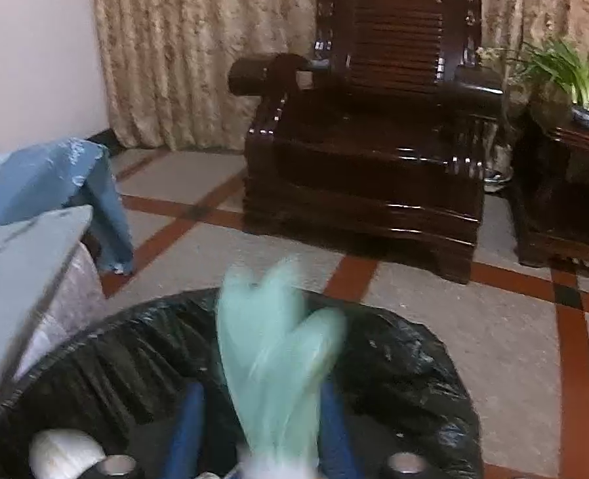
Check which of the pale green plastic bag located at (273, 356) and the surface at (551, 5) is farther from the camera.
the surface at (551, 5)
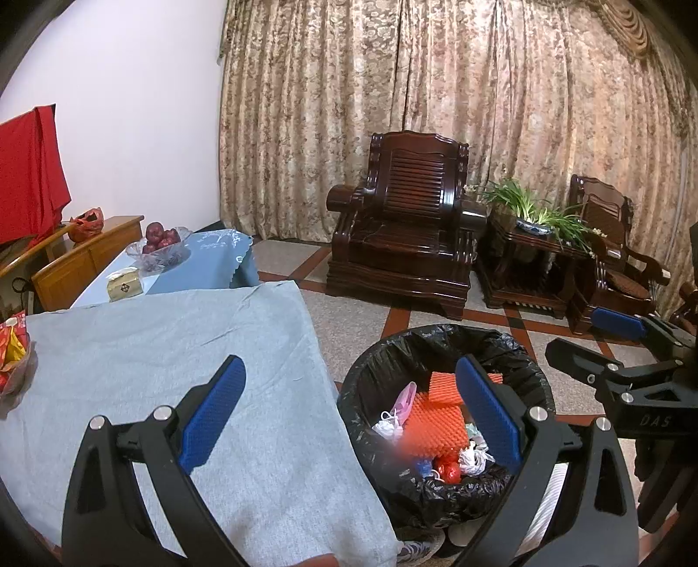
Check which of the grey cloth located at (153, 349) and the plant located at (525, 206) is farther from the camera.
the plant
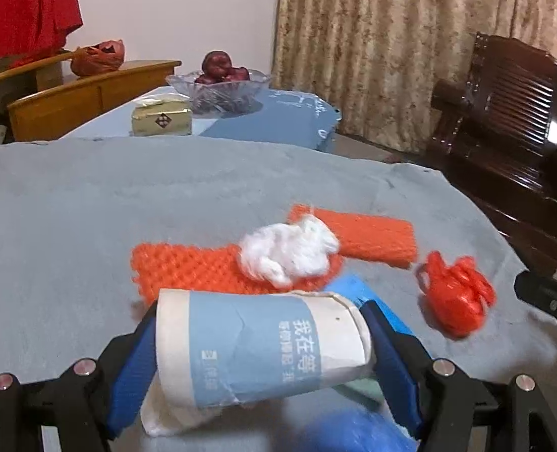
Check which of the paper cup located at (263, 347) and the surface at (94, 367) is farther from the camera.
the paper cup located at (263, 347)
